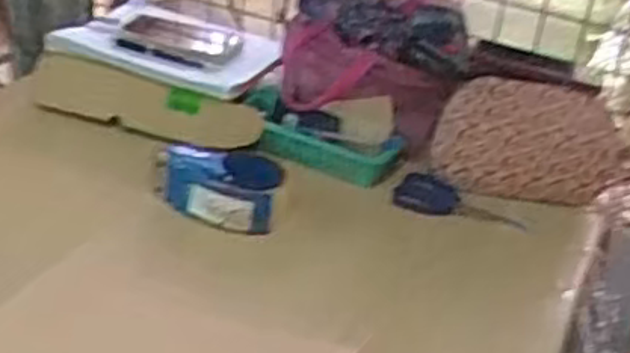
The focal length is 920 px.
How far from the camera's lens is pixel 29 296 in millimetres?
850

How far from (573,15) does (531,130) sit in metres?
0.20

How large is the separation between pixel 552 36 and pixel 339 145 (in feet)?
1.14

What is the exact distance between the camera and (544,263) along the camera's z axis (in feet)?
3.92

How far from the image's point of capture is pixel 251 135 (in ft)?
4.37

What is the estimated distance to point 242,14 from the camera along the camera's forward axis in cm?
160.0

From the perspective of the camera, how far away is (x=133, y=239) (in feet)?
3.46

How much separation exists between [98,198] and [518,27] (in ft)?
2.12

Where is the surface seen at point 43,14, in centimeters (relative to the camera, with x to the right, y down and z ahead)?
(-48.1, -28.7, 162.8)

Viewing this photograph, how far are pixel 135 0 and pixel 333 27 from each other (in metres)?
0.41

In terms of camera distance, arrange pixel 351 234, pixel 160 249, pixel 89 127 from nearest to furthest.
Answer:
pixel 160 249
pixel 351 234
pixel 89 127

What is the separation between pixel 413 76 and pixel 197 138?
1.051 feet

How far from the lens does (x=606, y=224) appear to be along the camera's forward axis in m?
1.27

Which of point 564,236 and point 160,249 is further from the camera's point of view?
point 564,236

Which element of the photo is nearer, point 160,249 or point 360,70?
point 160,249

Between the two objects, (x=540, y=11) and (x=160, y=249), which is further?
(x=540, y=11)

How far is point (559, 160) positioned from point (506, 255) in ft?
0.54

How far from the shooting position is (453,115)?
1261mm

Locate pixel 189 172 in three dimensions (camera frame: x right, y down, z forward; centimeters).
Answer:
(-15.1, -0.5, 110.6)

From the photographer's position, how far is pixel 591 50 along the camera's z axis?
130.2 cm

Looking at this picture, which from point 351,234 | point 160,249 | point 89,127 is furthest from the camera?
point 89,127

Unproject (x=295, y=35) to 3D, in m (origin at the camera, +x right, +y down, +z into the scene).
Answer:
(-0.029, -0.209, 1.363)

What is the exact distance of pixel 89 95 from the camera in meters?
1.32
